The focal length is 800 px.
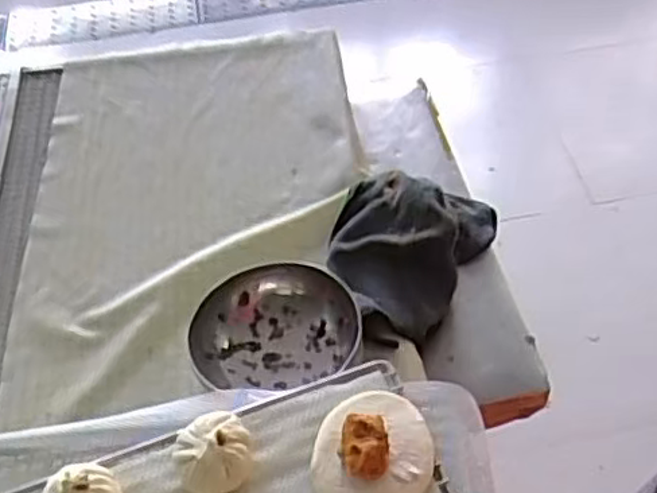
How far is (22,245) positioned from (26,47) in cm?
197.7

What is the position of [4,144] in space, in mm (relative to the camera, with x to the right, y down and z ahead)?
(-368, -114, 949)

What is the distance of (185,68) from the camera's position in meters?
1.01

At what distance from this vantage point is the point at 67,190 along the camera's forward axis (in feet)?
2.92

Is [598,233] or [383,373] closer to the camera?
[383,373]

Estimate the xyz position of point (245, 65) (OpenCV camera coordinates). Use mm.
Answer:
(-99, -218, 1004)

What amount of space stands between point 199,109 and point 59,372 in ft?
1.20

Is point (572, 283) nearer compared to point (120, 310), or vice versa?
point (120, 310)

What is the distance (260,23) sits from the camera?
269.3 cm

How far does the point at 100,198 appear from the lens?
0.88m

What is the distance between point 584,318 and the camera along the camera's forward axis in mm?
1707

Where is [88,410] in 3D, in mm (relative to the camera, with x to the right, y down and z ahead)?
(-209, 144, 703)

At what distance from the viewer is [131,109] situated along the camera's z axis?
0.98 metres

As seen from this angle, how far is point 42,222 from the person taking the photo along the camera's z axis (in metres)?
0.86

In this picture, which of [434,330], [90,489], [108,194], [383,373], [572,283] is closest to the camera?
[90,489]

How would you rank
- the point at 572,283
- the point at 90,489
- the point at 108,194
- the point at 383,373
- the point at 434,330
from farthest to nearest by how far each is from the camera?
1. the point at 572,283
2. the point at 108,194
3. the point at 434,330
4. the point at 383,373
5. the point at 90,489

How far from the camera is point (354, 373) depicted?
619 millimetres

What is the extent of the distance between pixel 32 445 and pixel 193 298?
0.717 feet

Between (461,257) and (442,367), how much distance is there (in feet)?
0.43

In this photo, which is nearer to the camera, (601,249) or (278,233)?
(278,233)

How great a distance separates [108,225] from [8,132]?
0.688 ft

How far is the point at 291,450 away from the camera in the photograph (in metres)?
0.57

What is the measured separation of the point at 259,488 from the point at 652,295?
1.42m
